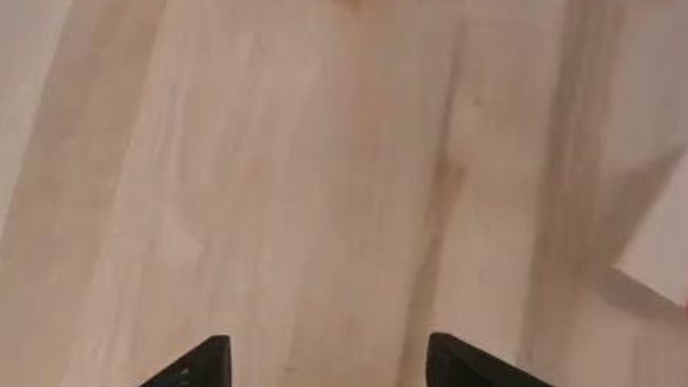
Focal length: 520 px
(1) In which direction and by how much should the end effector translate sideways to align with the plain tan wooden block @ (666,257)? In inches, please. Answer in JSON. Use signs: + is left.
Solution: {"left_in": -5.2}
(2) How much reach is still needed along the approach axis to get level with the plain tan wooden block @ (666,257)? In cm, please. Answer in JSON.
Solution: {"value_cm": 8.1}
